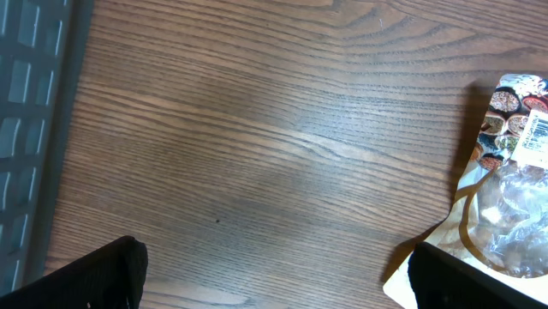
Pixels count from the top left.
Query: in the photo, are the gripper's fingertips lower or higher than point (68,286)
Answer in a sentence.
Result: In the photo, the gripper's fingertips appear higher than point (68,286).
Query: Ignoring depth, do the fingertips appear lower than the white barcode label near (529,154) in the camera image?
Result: Yes.
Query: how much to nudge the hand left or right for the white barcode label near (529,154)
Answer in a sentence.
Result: The lateral offset of the white barcode label near (529,154) from the gripper fingertips is 189 mm to the right.
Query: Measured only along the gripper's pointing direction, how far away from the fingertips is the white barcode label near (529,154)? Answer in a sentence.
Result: The white barcode label near (529,154) lies ahead of the gripper tips, along the gripper axis, by 114 mm.
